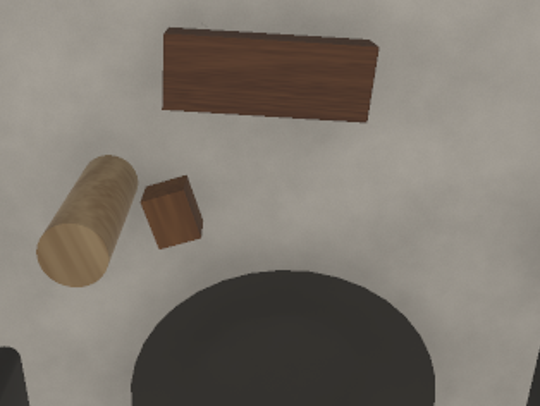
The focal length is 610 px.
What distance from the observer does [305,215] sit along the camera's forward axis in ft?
1.146

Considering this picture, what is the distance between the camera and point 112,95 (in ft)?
1.032

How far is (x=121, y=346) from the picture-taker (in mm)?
380

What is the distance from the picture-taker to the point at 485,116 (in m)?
0.331

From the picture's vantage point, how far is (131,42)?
30.4 cm

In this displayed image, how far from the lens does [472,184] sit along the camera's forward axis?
1.139ft

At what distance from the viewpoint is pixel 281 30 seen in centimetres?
30.6
